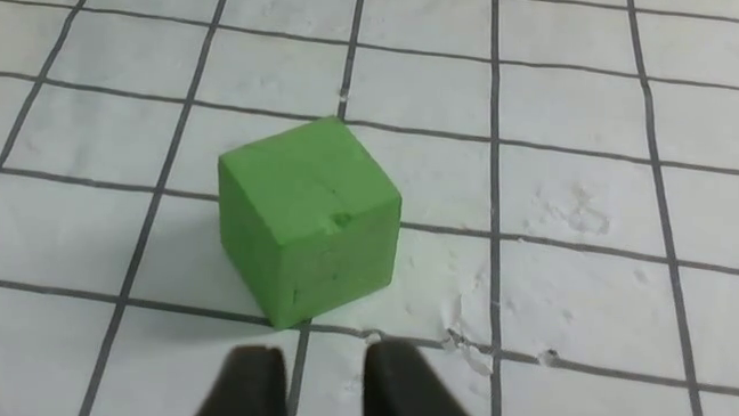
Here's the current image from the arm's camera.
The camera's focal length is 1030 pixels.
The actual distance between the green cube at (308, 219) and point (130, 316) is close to 2.2 inches.
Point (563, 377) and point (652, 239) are 2.3 inches apart.
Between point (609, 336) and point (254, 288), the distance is 3.6 inches.
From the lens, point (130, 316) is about 10.4 inches away.
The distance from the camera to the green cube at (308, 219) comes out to 9.6 inches.
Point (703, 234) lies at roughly 12.0 inches from the camera.
